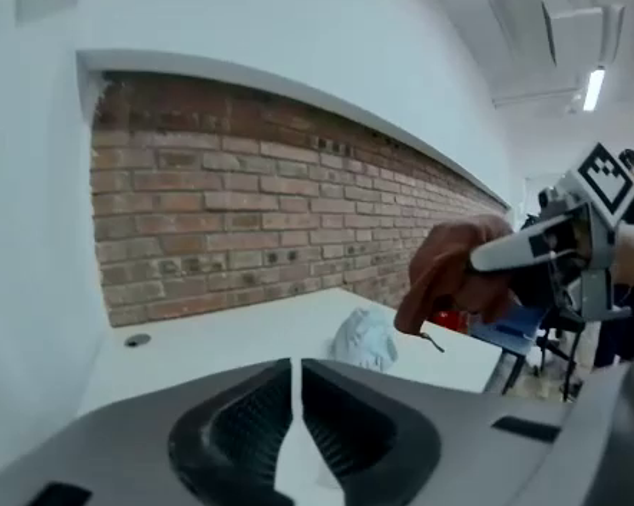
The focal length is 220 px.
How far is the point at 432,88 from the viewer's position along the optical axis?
3.443 ft

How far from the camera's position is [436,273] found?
0.22 meters

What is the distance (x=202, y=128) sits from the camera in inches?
20.88

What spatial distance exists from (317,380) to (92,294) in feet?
2.06

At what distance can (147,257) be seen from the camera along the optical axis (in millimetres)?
487

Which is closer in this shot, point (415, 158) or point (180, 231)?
point (180, 231)

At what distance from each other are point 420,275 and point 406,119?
965mm

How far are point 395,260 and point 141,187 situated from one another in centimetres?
117.2

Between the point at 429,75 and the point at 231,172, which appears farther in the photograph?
the point at 429,75

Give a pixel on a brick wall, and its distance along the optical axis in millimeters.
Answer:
[238, 198], 628 millimeters

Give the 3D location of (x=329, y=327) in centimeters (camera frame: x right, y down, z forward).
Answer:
(3.5, 20.2, 57.6)

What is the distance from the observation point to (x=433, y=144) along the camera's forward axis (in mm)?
1079

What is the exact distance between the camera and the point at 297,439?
0.24m

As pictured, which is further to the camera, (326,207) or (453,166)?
(453,166)

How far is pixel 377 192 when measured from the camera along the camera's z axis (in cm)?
103.0

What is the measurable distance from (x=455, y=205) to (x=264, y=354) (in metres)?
1.93

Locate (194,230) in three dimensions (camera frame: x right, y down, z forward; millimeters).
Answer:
(-347, -66, 559)

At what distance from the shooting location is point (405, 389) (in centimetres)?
7.2
